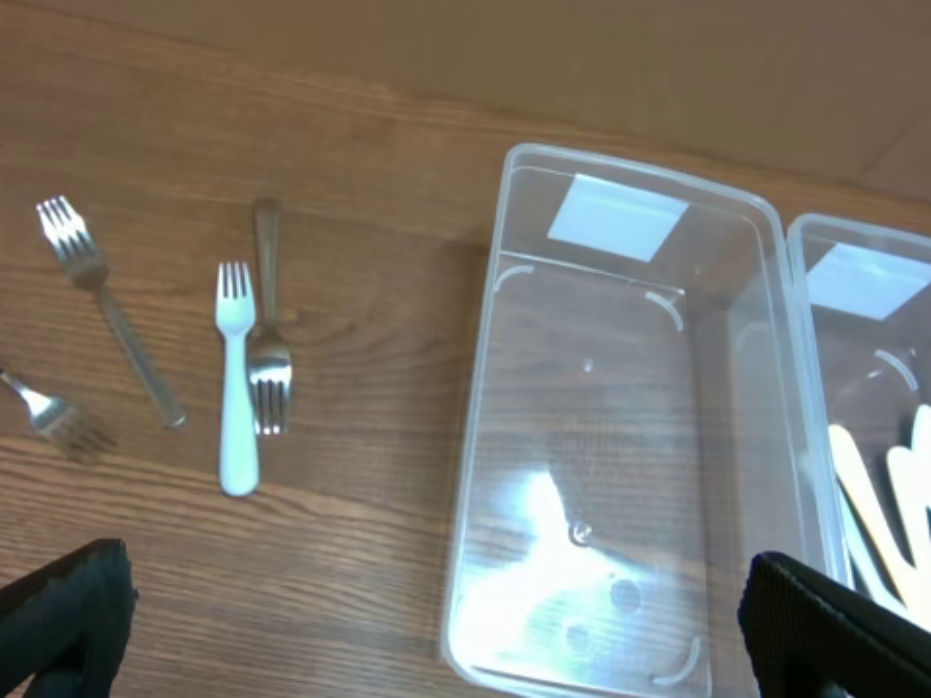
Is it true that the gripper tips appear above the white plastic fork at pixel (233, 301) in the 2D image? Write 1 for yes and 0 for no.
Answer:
0
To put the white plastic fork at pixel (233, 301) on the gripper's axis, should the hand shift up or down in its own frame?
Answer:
down
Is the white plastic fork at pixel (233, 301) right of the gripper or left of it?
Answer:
left
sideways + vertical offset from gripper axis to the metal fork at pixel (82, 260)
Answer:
24.1 centimetres left / 5.9 centimetres down
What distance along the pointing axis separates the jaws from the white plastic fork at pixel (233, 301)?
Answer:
32.3 centimetres
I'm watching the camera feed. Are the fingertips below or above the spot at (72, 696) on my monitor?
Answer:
above
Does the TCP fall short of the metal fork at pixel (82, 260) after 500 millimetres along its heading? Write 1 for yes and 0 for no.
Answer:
0
